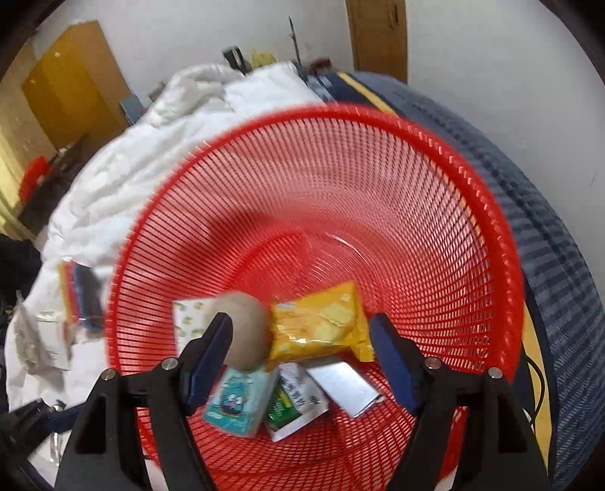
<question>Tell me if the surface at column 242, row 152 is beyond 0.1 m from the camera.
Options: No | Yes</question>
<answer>Yes</answer>
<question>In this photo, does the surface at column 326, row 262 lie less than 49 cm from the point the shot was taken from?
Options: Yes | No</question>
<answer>Yes</answer>
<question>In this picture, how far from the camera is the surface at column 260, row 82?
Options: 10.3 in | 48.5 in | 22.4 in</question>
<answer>22.4 in</answer>
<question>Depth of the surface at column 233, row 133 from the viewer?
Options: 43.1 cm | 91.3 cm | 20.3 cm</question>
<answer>20.3 cm</answer>
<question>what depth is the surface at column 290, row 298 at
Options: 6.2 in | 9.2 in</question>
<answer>9.2 in</answer>
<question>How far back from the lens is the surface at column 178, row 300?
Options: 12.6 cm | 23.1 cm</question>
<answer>23.1 cm</answer>
